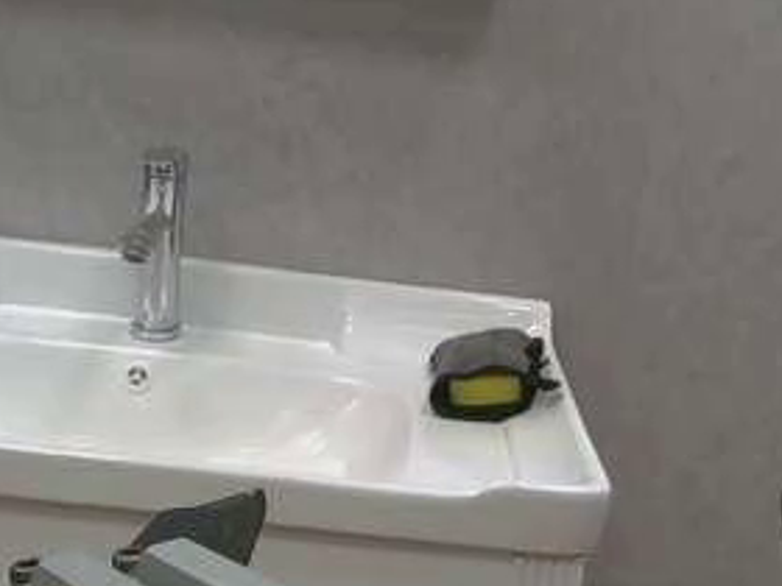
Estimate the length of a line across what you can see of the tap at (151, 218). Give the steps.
Physical size ~ 16.6 cm
Edge pixels: (146, 338), (155, 149)
Size in pixels = sqrt((155 - 146)**2 + (338 - 149)**2) = 189 px
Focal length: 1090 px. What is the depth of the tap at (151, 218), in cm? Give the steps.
Depth = focal length * physical size / size in pixels = 1090 * 16.6 / 189 = 95.7 cm
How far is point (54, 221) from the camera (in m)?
0.971
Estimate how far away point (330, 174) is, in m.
0.963
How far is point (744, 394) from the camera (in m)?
1.023
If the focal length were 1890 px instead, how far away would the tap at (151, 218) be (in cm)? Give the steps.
Depth = focal length * physical size / size in pixels = 1890 * 16.6 / 189 = 166.0 cm
